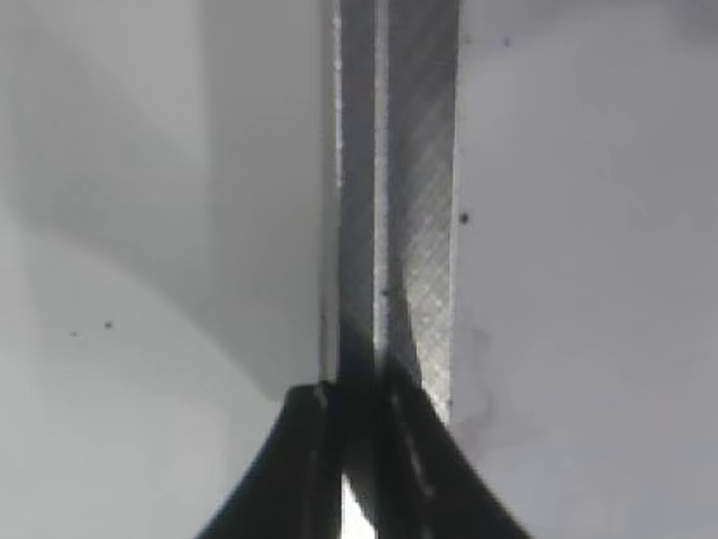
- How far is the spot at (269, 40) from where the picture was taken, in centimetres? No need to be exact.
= 12
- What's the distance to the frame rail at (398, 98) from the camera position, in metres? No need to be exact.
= 0.11
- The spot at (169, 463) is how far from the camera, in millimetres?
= 137
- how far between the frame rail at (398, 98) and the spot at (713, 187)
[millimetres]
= 53
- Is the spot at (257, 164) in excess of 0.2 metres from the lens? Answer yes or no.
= No.
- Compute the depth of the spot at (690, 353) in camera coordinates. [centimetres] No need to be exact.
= 14
